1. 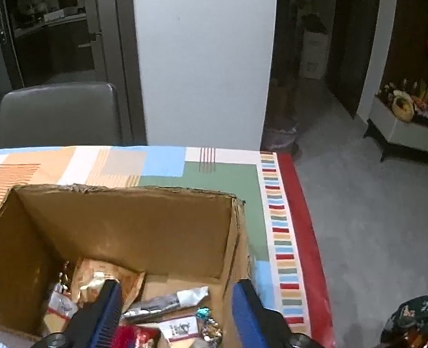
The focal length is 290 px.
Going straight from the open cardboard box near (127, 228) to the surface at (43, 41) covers 354.4 cm.
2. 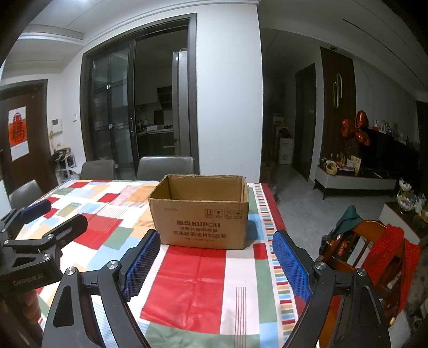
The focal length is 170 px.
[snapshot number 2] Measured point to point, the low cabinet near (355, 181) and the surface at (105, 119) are 356.0 cm apart.
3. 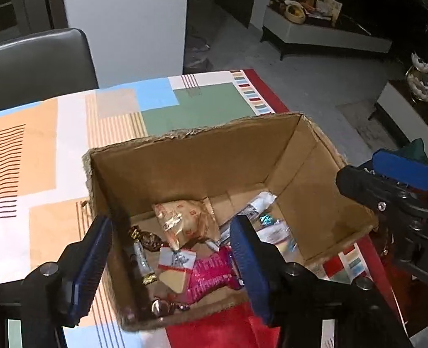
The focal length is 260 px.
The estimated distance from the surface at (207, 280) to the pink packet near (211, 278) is 0.5 cm.
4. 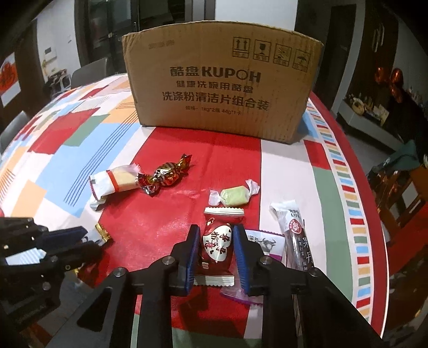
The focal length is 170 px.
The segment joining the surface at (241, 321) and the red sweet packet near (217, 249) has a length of 6.4 cm.
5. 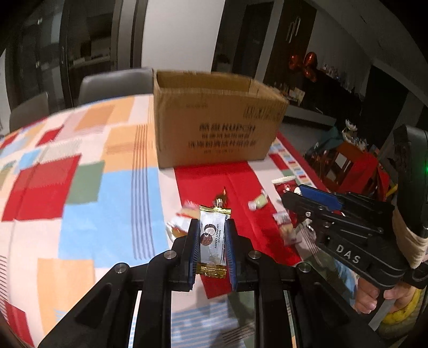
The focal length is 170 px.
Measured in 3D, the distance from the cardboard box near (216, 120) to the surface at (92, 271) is 28.8 cm.
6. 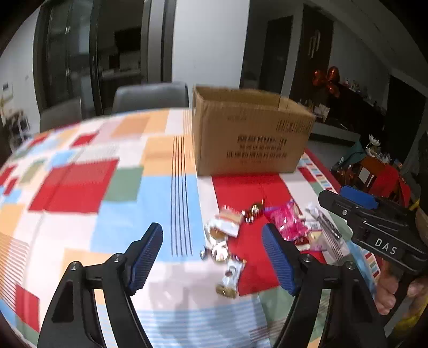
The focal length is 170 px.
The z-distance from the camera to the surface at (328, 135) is 219.9 cm.
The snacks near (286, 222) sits 22.2 cm from the camera.
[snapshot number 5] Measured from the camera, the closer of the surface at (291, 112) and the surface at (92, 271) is the surface at (92, 271).
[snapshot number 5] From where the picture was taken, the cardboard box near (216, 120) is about 24.6 cm away.
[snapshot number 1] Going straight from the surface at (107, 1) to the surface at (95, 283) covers 132.8 cm.
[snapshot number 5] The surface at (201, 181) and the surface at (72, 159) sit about 30.7 cm from each other.
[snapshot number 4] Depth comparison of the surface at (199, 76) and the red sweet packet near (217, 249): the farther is the surface at (199, 76).
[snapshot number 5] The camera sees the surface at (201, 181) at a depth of 29.3 cm.
